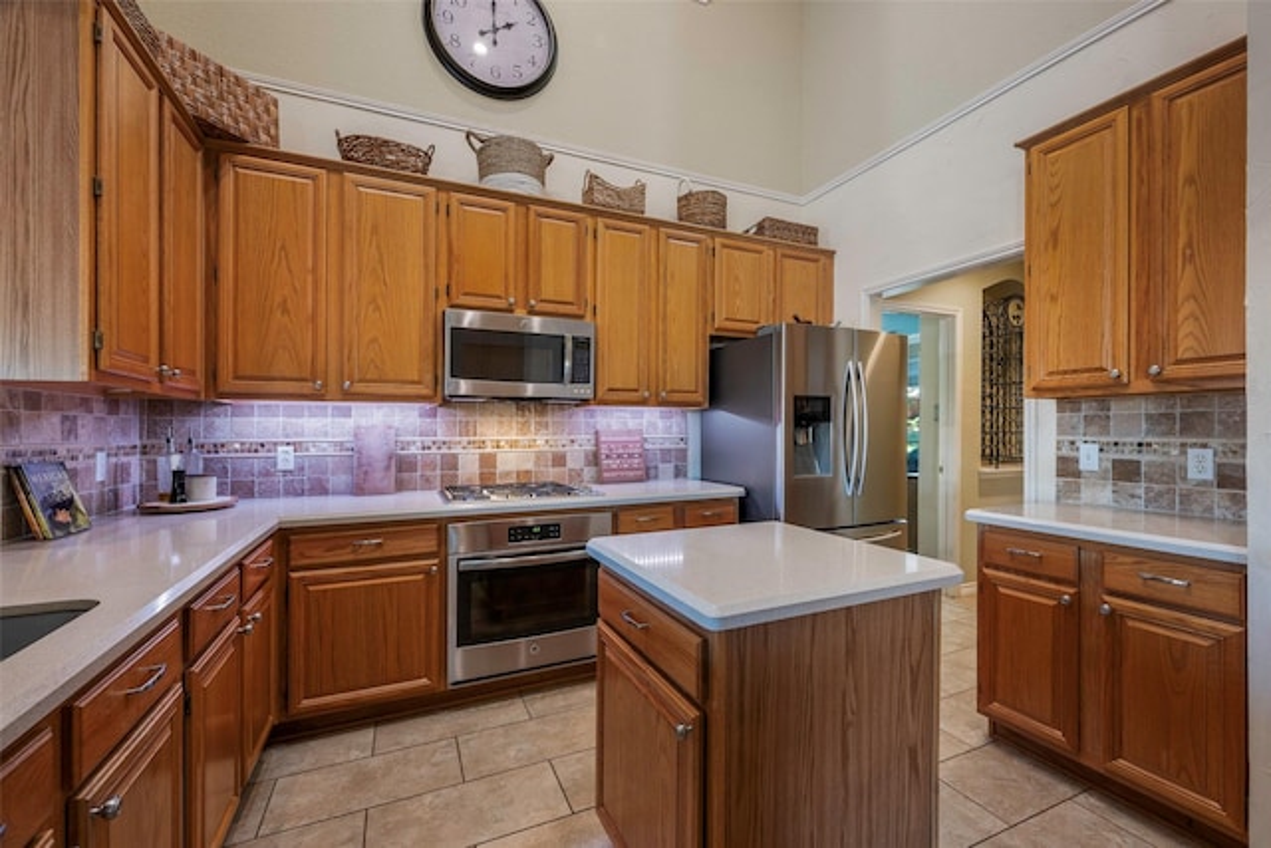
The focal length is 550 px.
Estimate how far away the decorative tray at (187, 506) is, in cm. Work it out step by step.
Edge pixels: (136, 509), (236, 502)
Actual size ≈ 39.4 cm
Size in the image = √((236 − 136)² + (509 − 502)²) = 100 px
Depth = focal length × actual size / size in the image = 550 × 39.4 / 100 = 216.7 cm
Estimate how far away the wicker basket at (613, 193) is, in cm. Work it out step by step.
Edge pixels: (582, 186), (646, 198)
Actual size ≈ 36.2 cm
Size in the image = √((646 − 582)² + (198 − 186)²) = 65 px
Depth = focal length × actual size / size in the image = 550 × 36.2 / 65 = 306.3 cm
